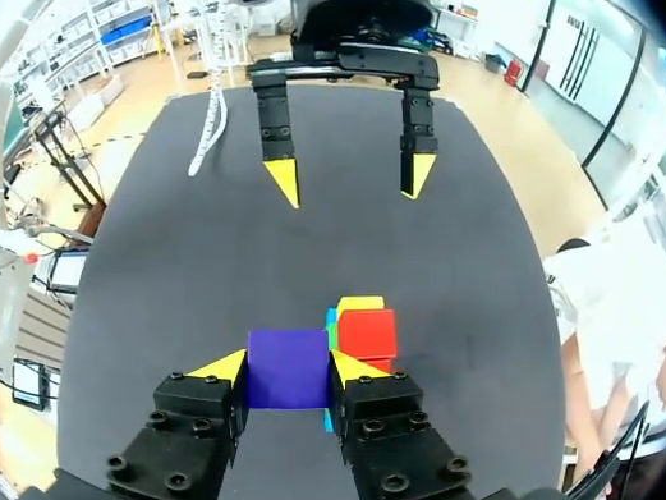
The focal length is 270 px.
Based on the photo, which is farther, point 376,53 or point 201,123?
point 201,123

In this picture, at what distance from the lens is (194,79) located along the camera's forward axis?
204.2 cm

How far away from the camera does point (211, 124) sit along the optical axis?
0.23m

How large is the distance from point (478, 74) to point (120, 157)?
4.13 meters

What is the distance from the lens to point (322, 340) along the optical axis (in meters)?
0.10

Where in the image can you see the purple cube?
(288, 368)

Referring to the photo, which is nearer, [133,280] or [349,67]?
[349,67]

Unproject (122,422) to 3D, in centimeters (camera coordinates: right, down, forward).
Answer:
(-21.6, 18.6, 17.6)

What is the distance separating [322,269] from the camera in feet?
0.96

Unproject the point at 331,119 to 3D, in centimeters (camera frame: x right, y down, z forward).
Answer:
(0.3, -22.7, 43.4)

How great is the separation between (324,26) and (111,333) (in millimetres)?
351

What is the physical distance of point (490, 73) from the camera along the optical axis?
9.443 feet

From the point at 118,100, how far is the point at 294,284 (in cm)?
326.0

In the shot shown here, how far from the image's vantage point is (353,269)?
29.6cm

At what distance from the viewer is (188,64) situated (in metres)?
2.25

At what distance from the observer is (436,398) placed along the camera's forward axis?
0.23 metres

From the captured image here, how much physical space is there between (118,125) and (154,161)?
2.26 m

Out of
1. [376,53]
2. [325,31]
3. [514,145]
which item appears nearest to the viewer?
[325,31]
